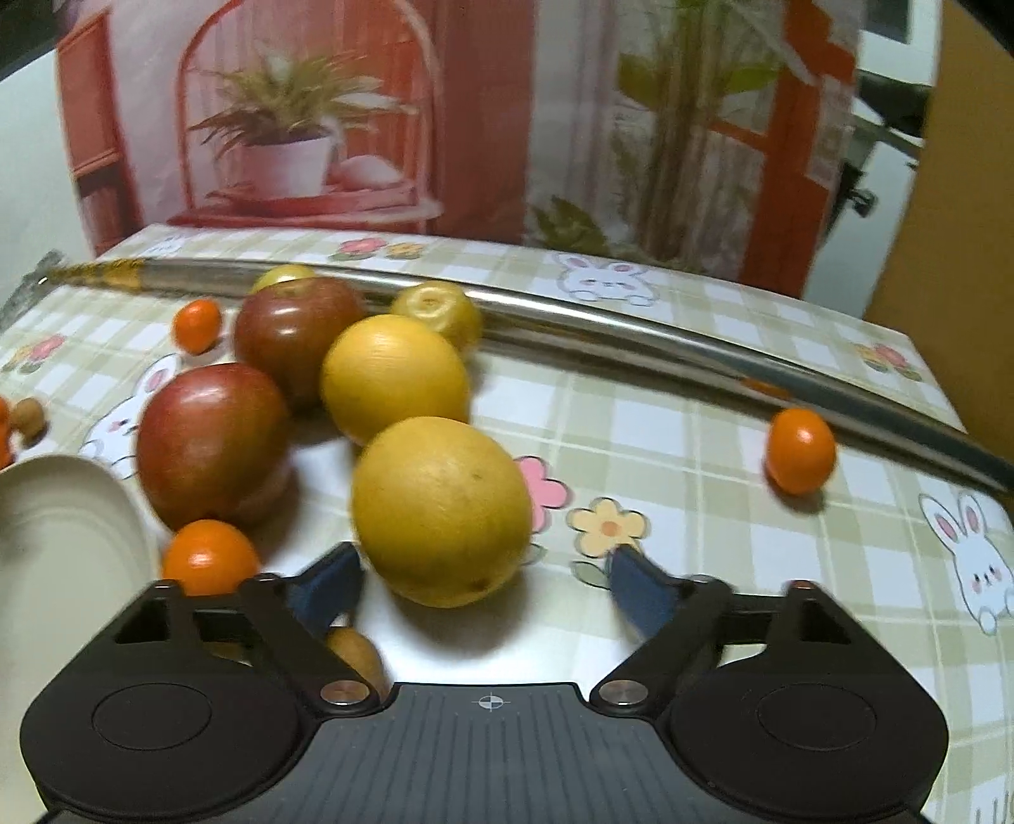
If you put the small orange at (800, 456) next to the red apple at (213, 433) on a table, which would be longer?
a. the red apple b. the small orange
a. the red apple
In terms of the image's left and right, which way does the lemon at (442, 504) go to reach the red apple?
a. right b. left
b. left
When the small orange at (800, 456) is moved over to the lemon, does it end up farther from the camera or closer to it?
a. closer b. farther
a. closer
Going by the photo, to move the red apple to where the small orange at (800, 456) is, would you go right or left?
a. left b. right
b. right
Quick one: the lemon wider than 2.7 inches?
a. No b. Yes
a. No
